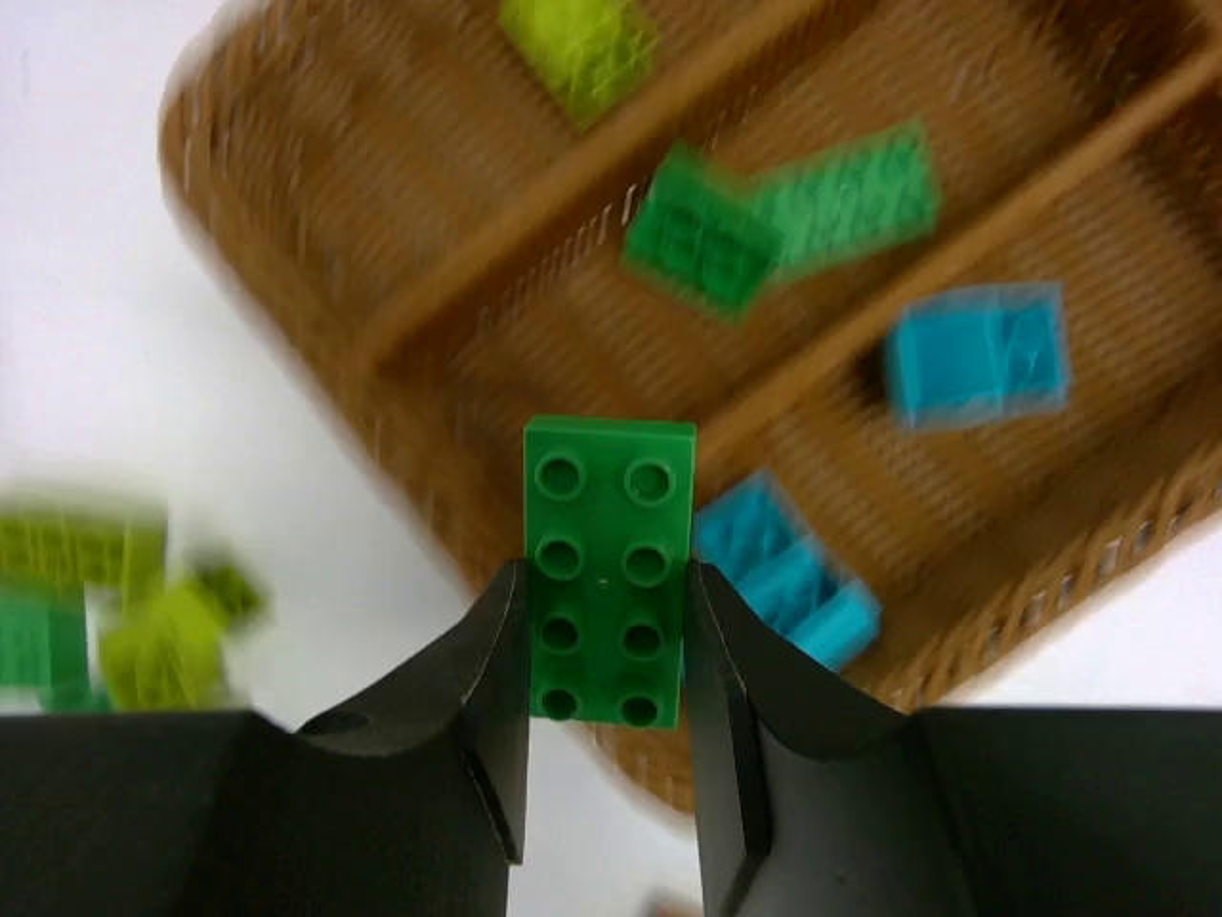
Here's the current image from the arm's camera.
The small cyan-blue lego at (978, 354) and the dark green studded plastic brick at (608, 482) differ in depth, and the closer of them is the dark green studded plastic brick.
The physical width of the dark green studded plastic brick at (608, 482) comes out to 0.027m.
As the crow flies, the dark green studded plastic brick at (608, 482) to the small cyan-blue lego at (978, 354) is 0.139m.
